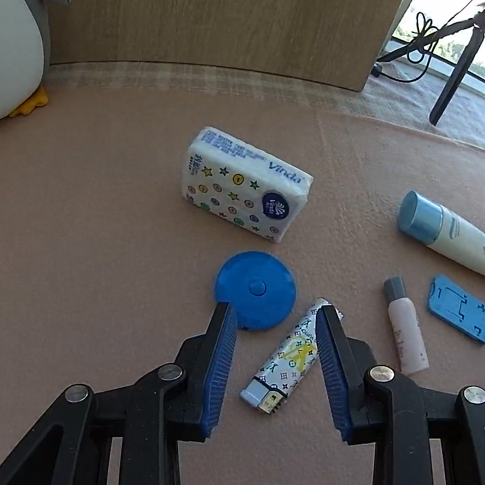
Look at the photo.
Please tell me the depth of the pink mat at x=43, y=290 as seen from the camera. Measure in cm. 15.7 cm
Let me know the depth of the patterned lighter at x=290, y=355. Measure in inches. 6.9 in
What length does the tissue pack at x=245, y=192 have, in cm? 7.5 cm
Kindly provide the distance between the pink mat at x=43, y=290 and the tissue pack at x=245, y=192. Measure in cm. 14.3 cm
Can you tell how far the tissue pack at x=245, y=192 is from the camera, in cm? 18.4 cm
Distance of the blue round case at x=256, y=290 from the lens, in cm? 18.6 cm
